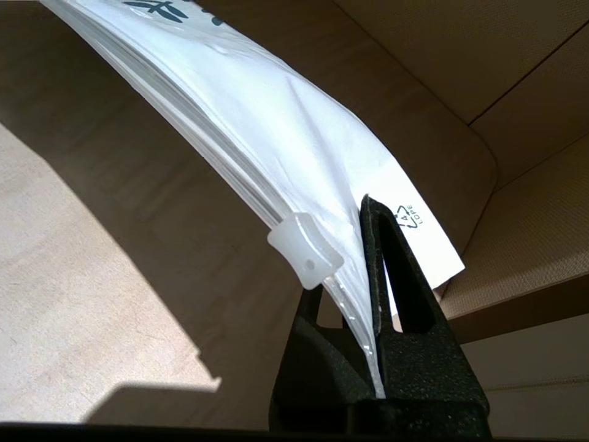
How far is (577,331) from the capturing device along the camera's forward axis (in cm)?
15.4

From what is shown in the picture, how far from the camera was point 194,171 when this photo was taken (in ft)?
0.656

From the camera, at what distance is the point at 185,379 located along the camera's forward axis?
0.523 feet

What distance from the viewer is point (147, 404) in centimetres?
15.1

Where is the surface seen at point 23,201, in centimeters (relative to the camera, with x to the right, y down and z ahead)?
(-10.8, -0.8, 16.7)

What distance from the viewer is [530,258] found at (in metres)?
0.176

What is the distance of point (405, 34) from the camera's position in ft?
0.946

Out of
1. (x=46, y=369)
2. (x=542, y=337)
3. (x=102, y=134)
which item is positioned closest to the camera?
(x=46, y=369)

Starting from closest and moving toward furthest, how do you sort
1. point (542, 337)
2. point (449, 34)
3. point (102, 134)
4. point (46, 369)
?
point (46, 369)
point (542, 337)
point (102, 134)
point (449, 34)

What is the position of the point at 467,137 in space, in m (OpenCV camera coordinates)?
(0.132, -0.064, 0.297)

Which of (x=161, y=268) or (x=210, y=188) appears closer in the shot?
(x=161, y=268)

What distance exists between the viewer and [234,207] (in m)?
0.199

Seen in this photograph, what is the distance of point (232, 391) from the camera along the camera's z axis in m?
0.163

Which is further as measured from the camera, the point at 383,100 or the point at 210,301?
the point at 383,100

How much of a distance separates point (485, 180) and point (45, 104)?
0.889 ft

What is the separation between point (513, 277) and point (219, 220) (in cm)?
14.0

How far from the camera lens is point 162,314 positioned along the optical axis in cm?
16.6

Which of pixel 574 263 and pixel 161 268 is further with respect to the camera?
pixel 161 268

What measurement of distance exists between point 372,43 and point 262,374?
0.251m

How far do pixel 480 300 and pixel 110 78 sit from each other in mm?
213

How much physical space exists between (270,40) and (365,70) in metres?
0.072

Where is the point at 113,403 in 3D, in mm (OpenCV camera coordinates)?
(-65, 66, 148)
